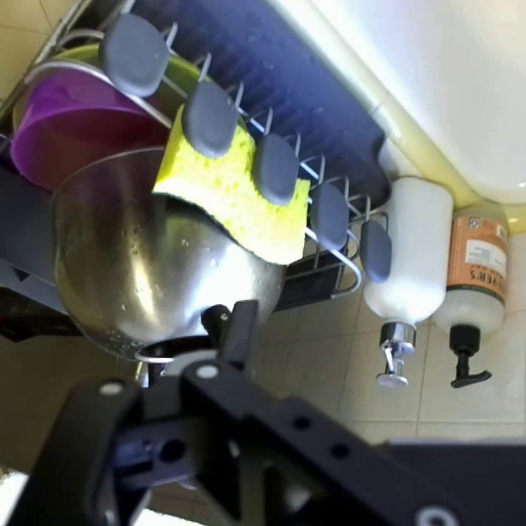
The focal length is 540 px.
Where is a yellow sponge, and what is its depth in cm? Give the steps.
Pixel: (238, 194)
Edges: (169, 141), (304, 225)
Size in pixels = √((304 − 169)² + (225 − 141)²) = 159 px
Actual size ≈ 11.3 cm
Distance from the camera = focal length × actual size / size in pixels = 540 × 11.3 / 159 = 38.4 cm
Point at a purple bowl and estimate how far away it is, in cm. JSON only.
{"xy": [77, 123], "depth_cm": 40.0}
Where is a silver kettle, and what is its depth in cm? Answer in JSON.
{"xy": [150, 248], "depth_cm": 37.5}
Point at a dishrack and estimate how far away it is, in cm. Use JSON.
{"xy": [135, 54], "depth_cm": 35.4}
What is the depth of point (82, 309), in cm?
39.8
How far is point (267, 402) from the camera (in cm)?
9.9
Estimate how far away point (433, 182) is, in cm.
53.4
